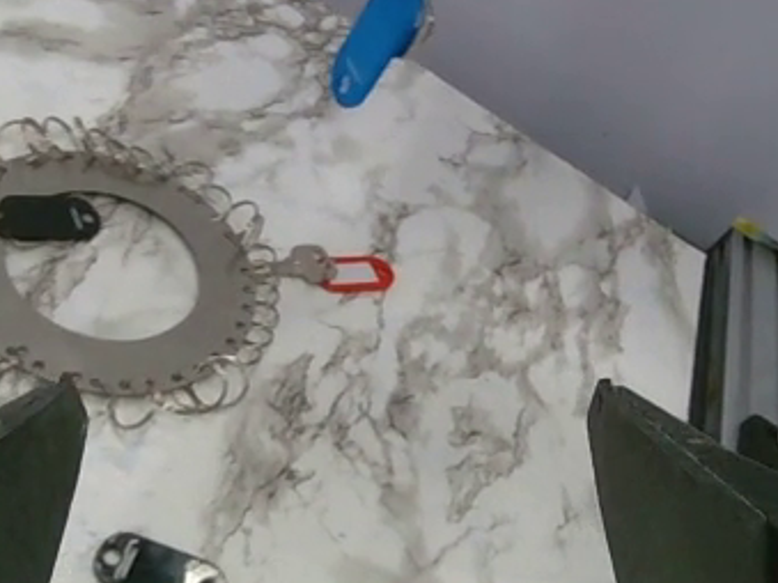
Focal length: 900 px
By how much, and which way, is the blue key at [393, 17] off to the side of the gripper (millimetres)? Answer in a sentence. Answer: The off-center distance of the blue key at [393, 17] from the gripper centerline is 13 millimetres right.
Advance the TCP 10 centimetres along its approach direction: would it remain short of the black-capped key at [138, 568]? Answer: No.
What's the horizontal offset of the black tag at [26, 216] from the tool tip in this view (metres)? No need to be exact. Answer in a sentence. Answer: For the fingers to line up with the black tag at [26, 216], the hand should shift 0.14 metres left.
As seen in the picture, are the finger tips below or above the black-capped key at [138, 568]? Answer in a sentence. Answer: In the picture, the finger tips are above the black-capped key at [138, 568].
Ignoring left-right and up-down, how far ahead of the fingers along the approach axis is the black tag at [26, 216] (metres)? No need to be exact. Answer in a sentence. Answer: Along the tool axis, the black tag at [26, 216] sits beyond the tool tip by 0.20 metres.
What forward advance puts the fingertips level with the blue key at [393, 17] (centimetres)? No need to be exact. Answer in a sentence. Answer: The remaining forward travel before the fingers are even with the blue key at [393, 17] is 15 centimetres.
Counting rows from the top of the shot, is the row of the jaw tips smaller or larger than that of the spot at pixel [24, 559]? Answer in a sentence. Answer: The row number is smaller for the jaw tips.
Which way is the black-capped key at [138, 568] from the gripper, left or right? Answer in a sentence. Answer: To reach the black-capped key at [138, 568], the hand has to go left.
